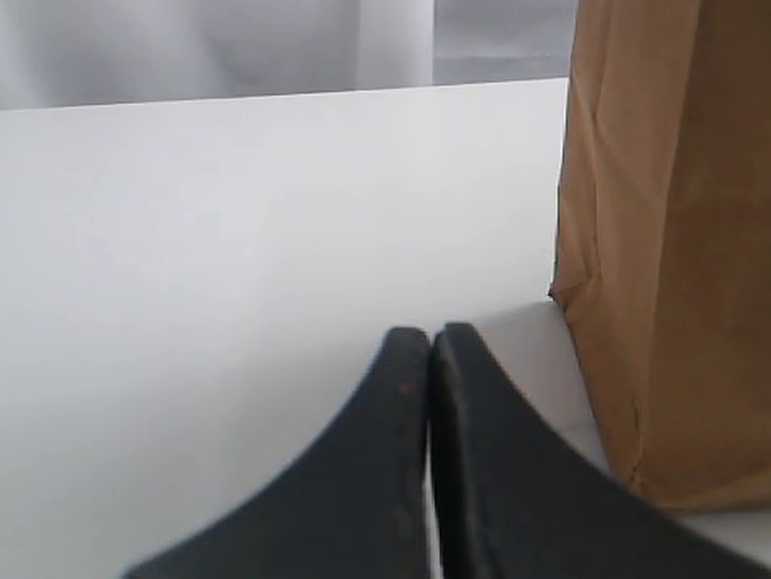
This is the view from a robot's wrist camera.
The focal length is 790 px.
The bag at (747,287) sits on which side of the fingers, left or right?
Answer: right
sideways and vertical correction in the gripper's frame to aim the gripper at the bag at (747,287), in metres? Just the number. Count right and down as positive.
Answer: 0.101, 0.043
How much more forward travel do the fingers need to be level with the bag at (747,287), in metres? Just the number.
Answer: 0.129
